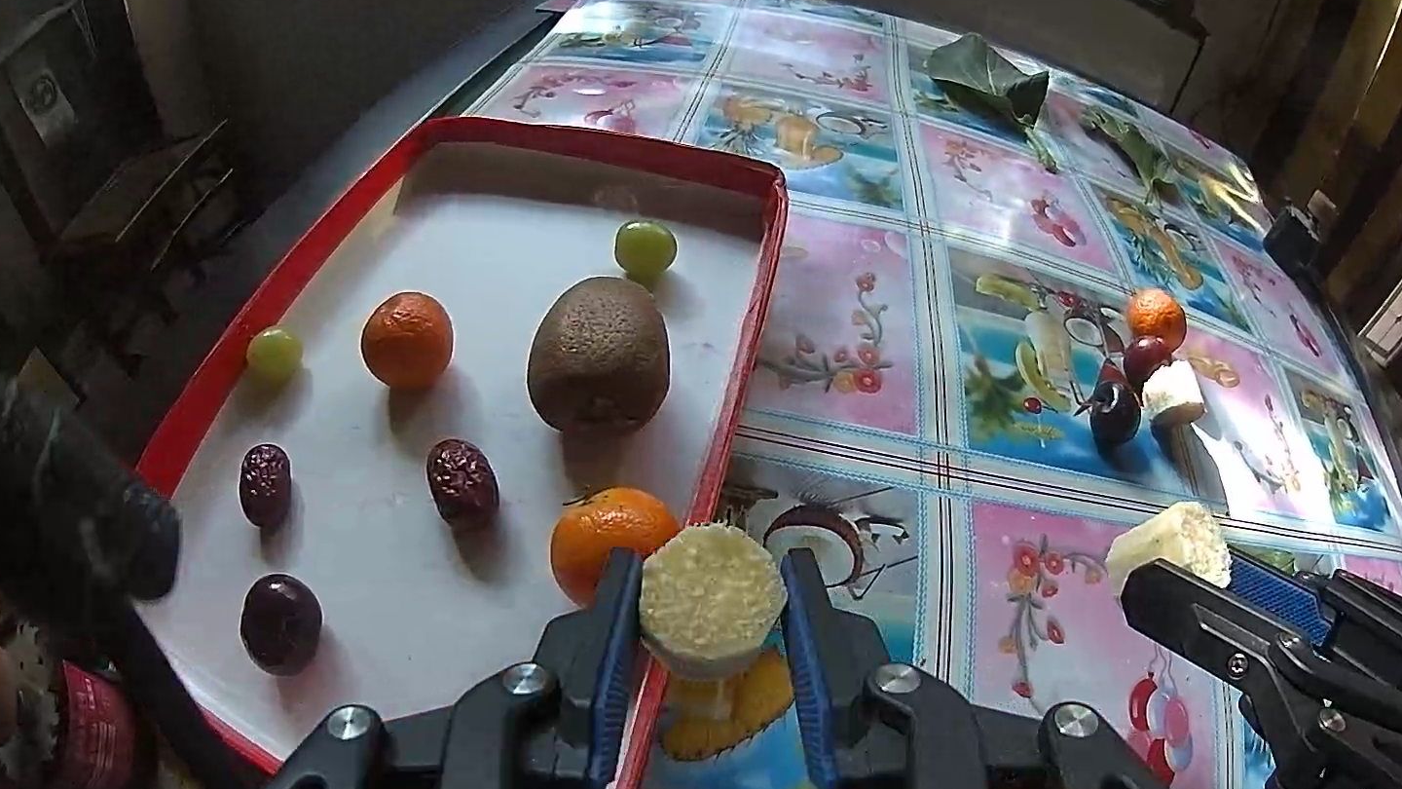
Relative to the pale round fruit slice at <711, 597>, is the red tray at <753, 327> farther from or closer to the camera? Answer: farther
camera frame: the location of the kiwi at <599, 356> relative to the red tray at <753, 327>, as left/right, up/down, forward/back distances? I need it in millimeters. Answer: left by 48; down by 12; back by 26
For grasp planning: is the width of the kiwi at <599, 356> less than 80 mm? Answer: yes
Using the red tray at <753, 327> as the anchor, which vertical direction in the image is the pale round fruit slice at <711, 597>? Answer up or down. Answer: down
